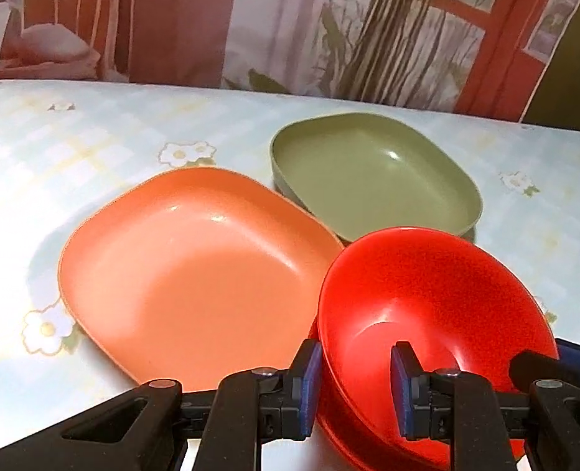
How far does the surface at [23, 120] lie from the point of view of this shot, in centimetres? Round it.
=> ~36 centimetres.
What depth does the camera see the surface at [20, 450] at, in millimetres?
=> ~64 millimetres.
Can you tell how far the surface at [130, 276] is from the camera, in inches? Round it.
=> ~11 inches.
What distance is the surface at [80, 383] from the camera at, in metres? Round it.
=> ~0.23 metres.
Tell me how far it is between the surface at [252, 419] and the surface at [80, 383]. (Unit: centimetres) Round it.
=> ~19 centimetres.
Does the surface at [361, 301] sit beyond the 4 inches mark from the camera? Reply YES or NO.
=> YES.
